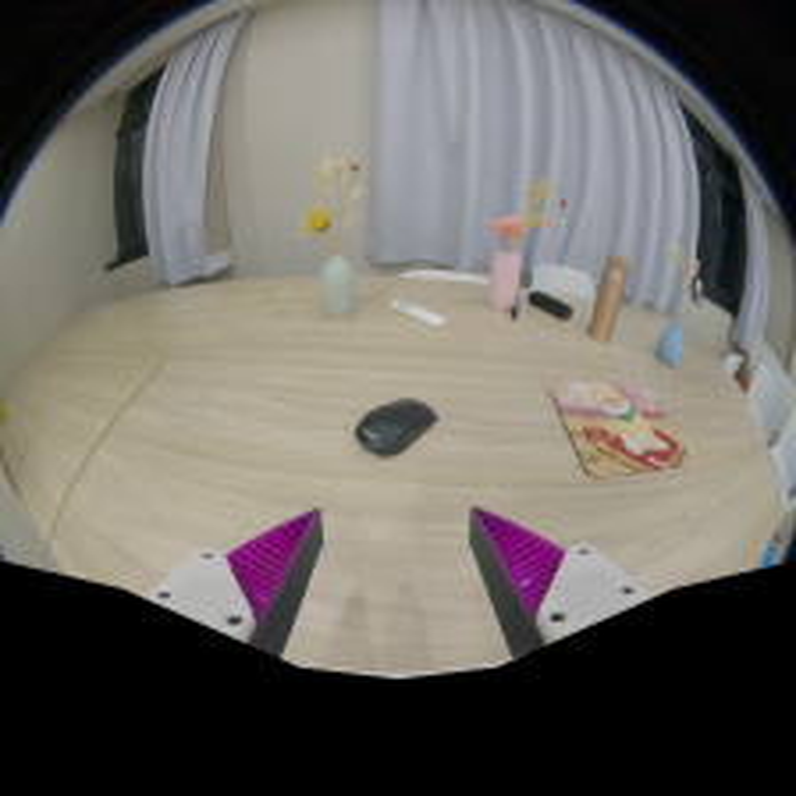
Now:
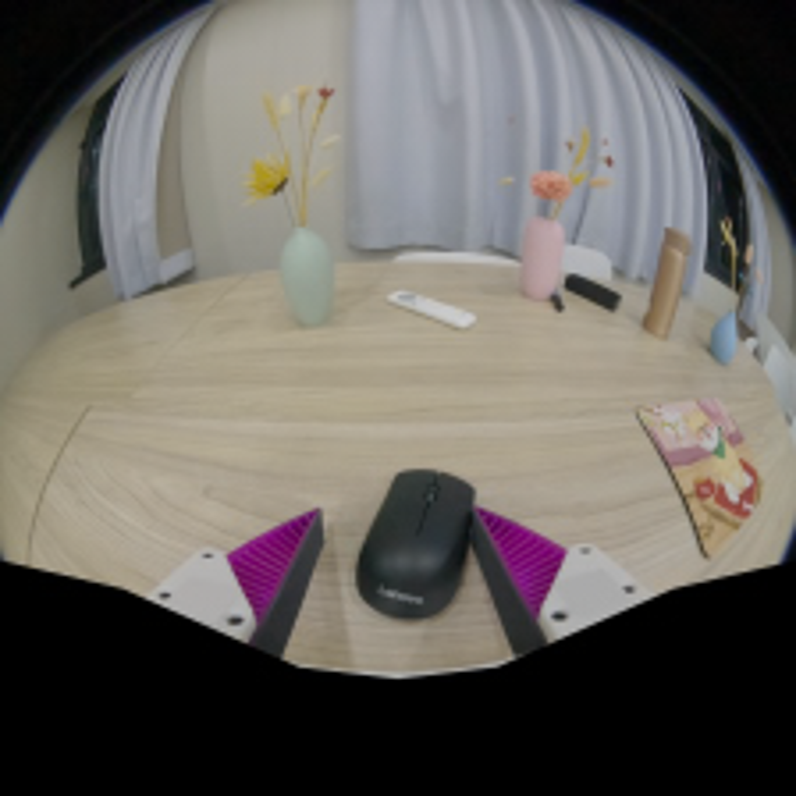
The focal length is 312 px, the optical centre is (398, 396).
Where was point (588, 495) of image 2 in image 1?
[488, 416]
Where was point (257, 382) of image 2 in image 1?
[304, 349]
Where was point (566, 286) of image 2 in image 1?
[530, 300]
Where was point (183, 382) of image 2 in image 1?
[250, 346]
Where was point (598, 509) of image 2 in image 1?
[494, 423]
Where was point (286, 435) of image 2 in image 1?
[322, 375]
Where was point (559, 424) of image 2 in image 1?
[481, 381]
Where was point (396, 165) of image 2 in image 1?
[409, 194]
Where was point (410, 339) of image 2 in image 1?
[400, 331]
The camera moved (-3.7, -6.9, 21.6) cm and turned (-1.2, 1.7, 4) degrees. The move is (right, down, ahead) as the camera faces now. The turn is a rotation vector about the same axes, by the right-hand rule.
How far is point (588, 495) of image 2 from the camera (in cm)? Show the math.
In image 1: (488, 416)
Lens distortion: too large to triangulate
Depth ≈ 20.4 cm
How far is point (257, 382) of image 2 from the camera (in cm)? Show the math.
In image 1: (304, 349)
Lens distortion: too large to triangulate
Depth ≈ 31.9 cm
